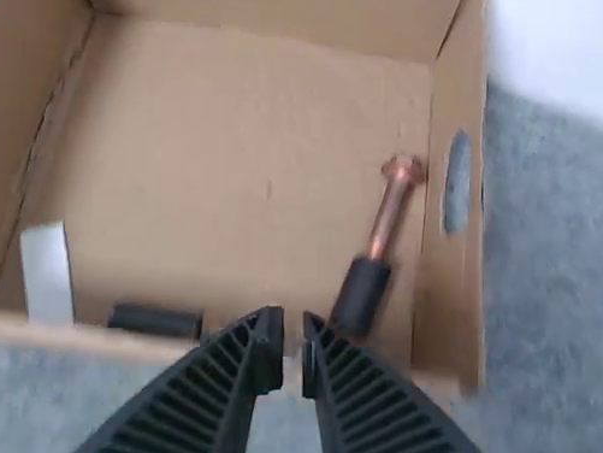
Quick one: depth of the spot at (449, 365)? (in cm) Return JSON. -> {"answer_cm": 19.2}
What distance is the spot at (216, 383) from the camera at? (in cm) Return JSON. -> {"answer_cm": 10.5}
In terms of distance to the camera, which is greater: the spot at (169, 37) or the white strip @ (46, 271)? Return JSON. -> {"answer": "spot at (169, 37)"}
